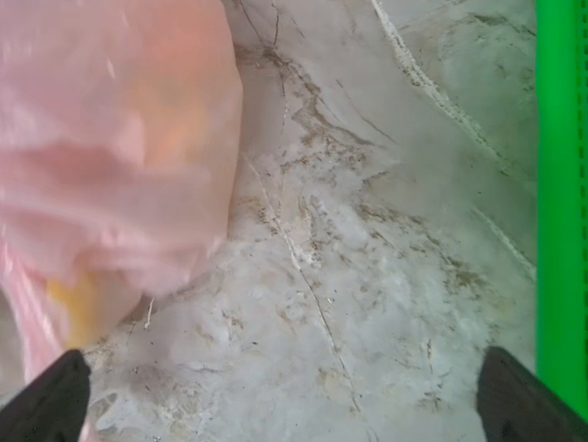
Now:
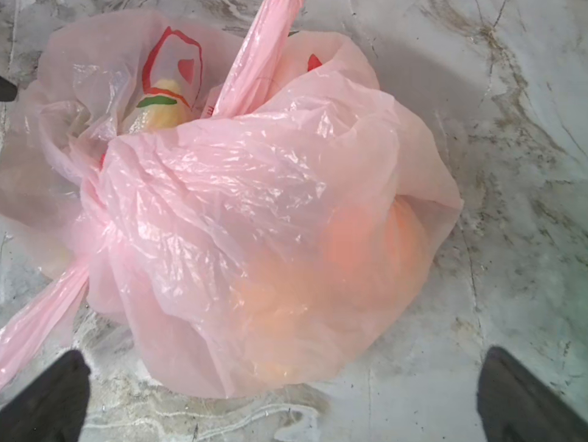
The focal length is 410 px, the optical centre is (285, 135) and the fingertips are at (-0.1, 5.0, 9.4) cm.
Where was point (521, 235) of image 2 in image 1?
[356, 248]
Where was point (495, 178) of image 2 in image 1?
[316, 199]
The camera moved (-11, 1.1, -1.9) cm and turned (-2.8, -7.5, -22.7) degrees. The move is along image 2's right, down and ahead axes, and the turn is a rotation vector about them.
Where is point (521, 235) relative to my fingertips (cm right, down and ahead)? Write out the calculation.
In image 1: (356, 248)
Lens distortion: small
With the camera's turn undone = (356, 248) rotated by (2.8, 7.5, 22.7) degrees = (364, 259)
Disparity in x = 364 − 521 = -157 px
Pixels from centre = 364 − 285 = 79 px
Depth = (focal length × move right − pixels from centre × move ahead) / disparity = (410 × (-11) − 79 × (-1.9)) / (-157) = (-4510 − (-150.1)) / (-157) = -4359.9 / (-157) = 27.8 cm
Right of the camera ≈ 16.1 cm
Down from the camera ≈ 6.3 cm
From the fingertips = (right, down, depth) − fingertips = (16.1, 6.3, 27.8) − (-0.1, 5.0, 9.4) = (16.2, 1.3, 18.4) cm
Is that point where the fingertips would close? no
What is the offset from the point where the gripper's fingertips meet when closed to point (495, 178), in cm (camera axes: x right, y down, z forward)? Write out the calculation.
In image 1: (316, 199)
Lens distortion: small
With the camera's turn undone = (316, 199) rotated by (2.8, 7.5, 22.7) degrees = (345, 197)
Disparity in x = 345 − 495 = -150 px
Pixels from centre = 345 − 285 = 60 px
Depth = (focal length × move right − pixels from centre × move ahead) / disparity = (410 × (-11) − 60 × (-1.9)) / (-150) = (-4510 − (-114)) / (-150) = -4396 / (-150) = 29.3 cm
Right of the camera ≈ 15.1 cm
Down from the camera ≈ 2.9 cm
From the fingertips = (right, down, depth) − fingertips = (15.1, 2.9, 29.3) − (-0.1, 5.0, 9.4) = (15.2, -2.1, 19.9) cm
Is that point where the fingertips would close? no
